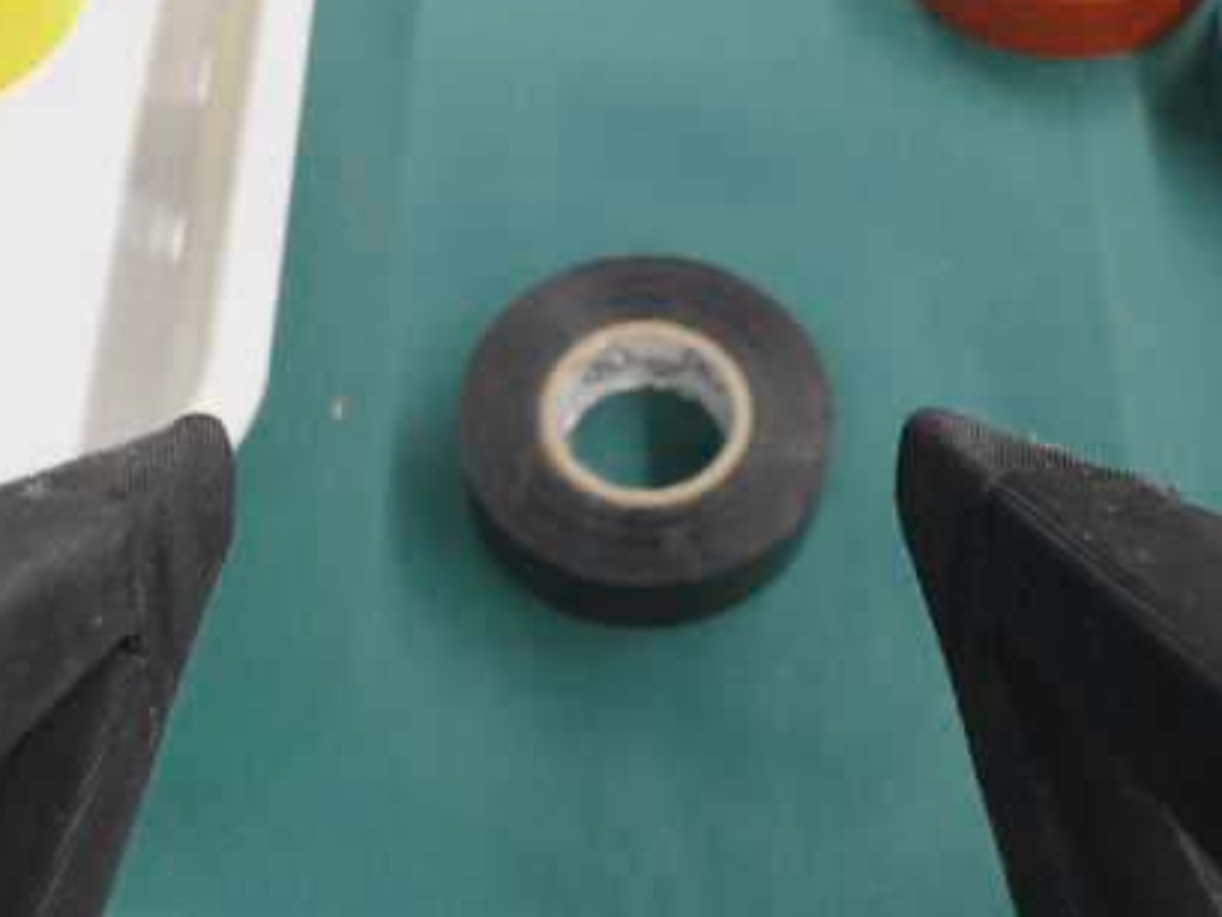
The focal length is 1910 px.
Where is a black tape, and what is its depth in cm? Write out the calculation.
Position in the image: (612, 558)
Opposite edges: (462, 440), (828, 440)
Apparent size = 828 - 462 = 366 px
Actual size ~ 6.4 cm
Distance = focal length * actual size / apparent size = 1910 * 6.4 / 366 = 33.4 cm
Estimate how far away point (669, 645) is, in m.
0.334
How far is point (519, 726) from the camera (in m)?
0.327
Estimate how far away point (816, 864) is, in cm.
31.5
